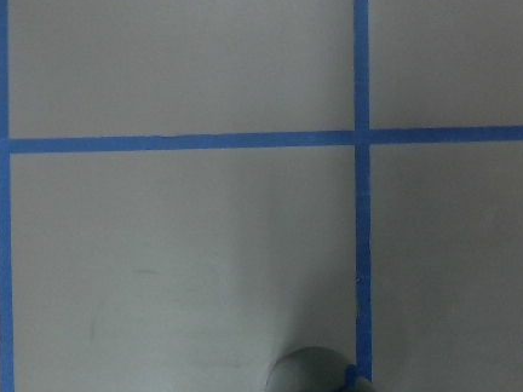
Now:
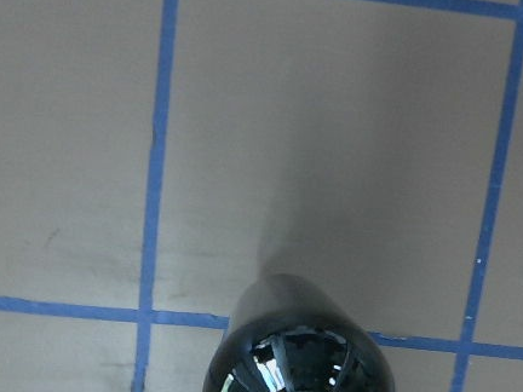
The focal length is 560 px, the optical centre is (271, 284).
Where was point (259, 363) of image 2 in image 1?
moved
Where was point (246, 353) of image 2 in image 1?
moved
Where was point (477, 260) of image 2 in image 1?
out of view
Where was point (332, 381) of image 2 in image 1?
moved
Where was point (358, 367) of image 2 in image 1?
moved
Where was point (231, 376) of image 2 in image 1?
moved
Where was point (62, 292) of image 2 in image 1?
out of view
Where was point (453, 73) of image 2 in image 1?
out of view
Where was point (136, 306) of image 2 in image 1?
out of view
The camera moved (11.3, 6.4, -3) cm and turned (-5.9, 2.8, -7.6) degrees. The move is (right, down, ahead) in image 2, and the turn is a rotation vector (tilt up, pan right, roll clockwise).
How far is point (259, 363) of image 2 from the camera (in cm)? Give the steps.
Same point in image 1: it moved, so can't triangulate
Depth ≈ 18.9 cm
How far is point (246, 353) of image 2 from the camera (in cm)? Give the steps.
Same point in image 1: it moved, so can't triangulate
Depth ≈ 19.4 cm
